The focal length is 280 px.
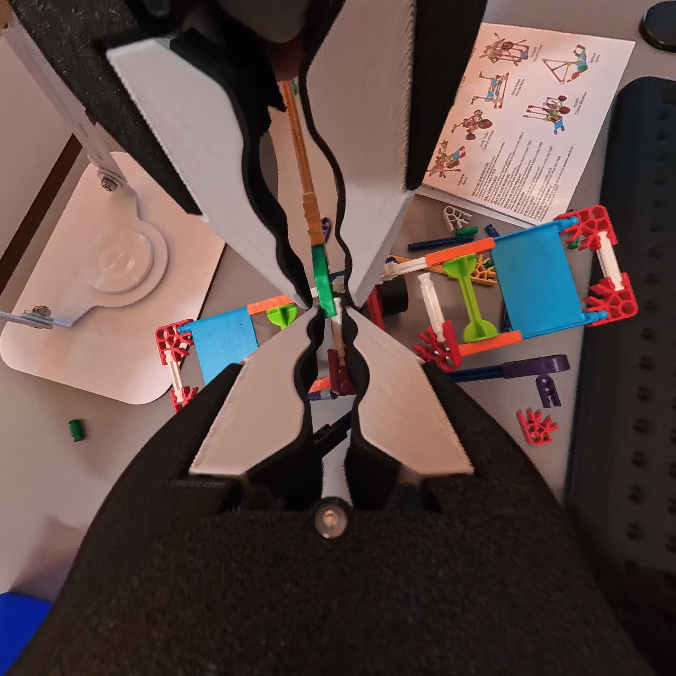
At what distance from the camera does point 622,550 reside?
175 millimetres

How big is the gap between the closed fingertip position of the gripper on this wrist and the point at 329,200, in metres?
0.160

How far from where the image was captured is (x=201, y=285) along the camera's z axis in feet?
0.821

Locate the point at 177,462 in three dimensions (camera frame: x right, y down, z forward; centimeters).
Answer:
(-3.7, 2.8, 6.5)

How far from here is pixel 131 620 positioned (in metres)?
0.040

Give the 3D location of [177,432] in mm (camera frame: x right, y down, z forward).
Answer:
(-40, 24, 72)

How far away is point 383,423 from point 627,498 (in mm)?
218

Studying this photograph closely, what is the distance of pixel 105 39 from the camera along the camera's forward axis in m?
0.061

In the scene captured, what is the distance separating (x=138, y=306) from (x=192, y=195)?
0.209m

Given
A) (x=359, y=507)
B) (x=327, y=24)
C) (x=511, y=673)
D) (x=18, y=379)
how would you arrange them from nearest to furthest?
1. (x=511, y=673)
2. (x=327, y=24)
3. (x=359, y=507)
4. (x=18, y=379)

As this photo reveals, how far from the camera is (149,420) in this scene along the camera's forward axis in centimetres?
23.1

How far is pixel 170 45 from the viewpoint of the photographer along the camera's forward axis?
0.203 feet

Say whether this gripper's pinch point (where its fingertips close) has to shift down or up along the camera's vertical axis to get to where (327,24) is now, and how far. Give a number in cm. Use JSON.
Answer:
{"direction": "up", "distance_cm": 4.8}

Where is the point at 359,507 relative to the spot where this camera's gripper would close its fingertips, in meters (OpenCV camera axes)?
(0.015, 0.139, 0.055)

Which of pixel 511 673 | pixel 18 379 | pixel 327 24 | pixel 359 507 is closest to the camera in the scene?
pixel 511 673

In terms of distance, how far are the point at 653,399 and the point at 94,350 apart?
1.396 ft

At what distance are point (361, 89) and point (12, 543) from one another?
36.6 cm

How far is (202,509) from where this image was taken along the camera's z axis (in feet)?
0.184

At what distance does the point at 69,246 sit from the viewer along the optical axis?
0.265 m

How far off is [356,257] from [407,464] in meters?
0.070

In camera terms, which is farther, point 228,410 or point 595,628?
point 228,410

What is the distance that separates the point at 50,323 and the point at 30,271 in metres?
0.082

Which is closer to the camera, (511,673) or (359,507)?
(511,673)

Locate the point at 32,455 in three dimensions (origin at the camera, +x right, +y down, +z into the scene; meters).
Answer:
(-0.248, 0.096, 0.230)

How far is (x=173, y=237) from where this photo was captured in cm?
26.2

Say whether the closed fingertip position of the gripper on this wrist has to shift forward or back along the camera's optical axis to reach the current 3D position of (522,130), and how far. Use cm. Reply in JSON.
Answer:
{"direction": "forward", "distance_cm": 9.6}
